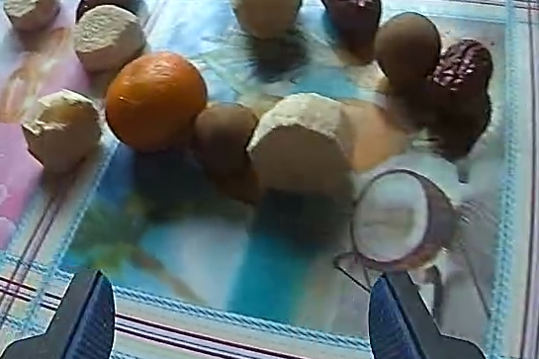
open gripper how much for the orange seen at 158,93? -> Approximately 3 centimetres
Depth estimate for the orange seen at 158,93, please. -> Approximately 18 centimetres
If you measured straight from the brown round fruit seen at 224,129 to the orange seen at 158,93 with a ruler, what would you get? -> Approximately 2 centimetres
